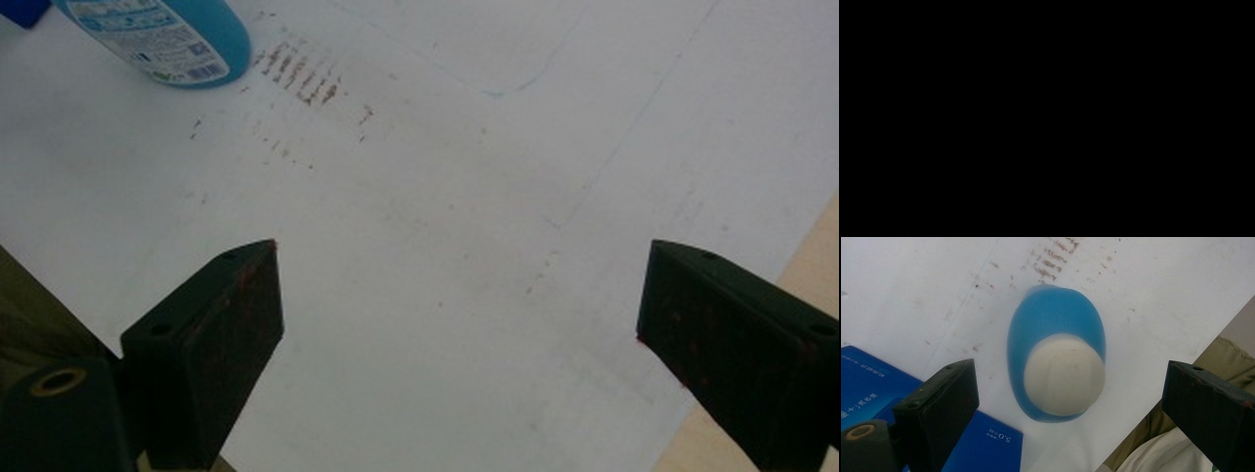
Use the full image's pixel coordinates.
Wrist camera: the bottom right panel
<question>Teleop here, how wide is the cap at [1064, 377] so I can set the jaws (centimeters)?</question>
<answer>Probably around 3.2 centimeters.</answer>
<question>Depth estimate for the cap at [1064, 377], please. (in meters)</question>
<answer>Its depth is about 0.074 meters.</answer>
